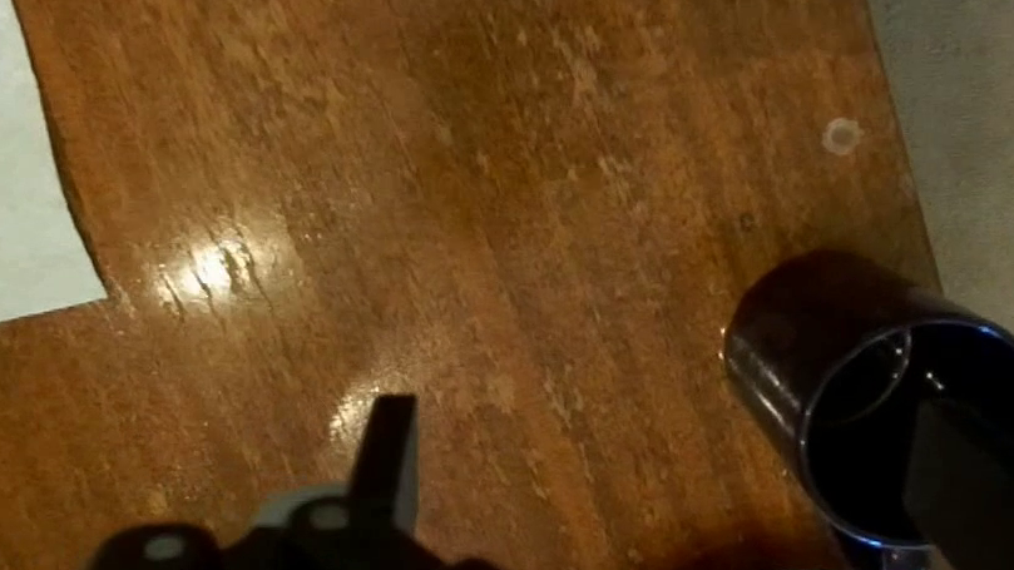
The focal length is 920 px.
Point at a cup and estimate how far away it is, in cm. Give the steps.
Pixel: (850, 345)
Edges: (797, 479), (959, 307)
Size in the image = sqrt((959 - 797)^2 + (479 - 307)^2) = 236 px
Real size: about 7.4 cm
Depth = focal length * real size / size in the image = 920 * 7.4 / 236 = 28.8 cm
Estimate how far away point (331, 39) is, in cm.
34.7
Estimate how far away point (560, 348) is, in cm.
38.3
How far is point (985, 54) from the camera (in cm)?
108.7
